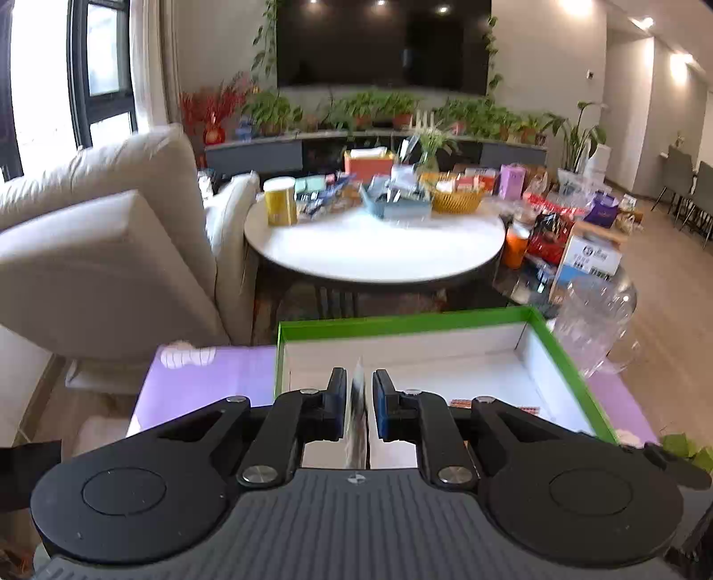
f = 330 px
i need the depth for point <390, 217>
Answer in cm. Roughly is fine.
around 87 cm
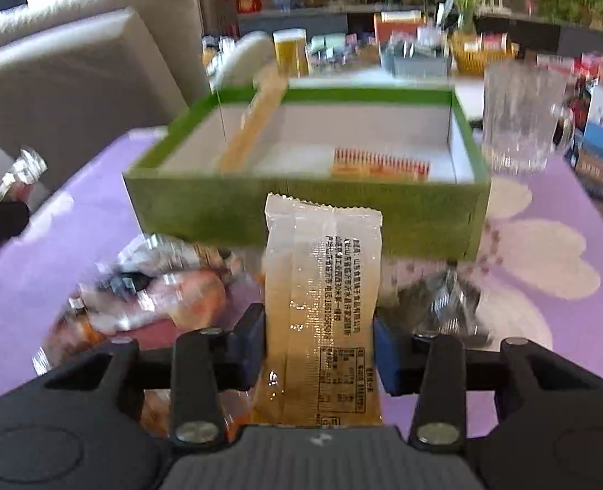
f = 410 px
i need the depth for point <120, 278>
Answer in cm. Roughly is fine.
around 26 cm
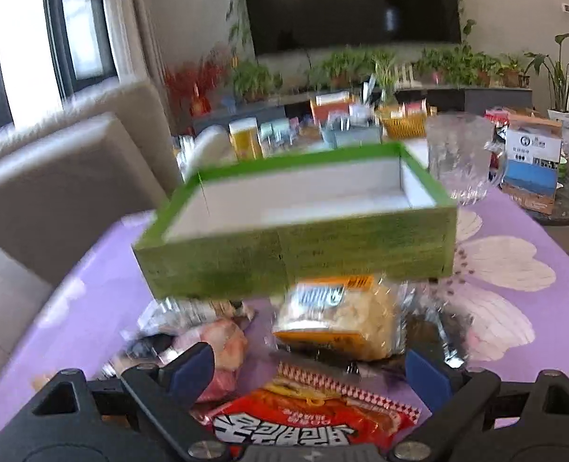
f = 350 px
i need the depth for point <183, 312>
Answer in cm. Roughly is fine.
around 26 cm
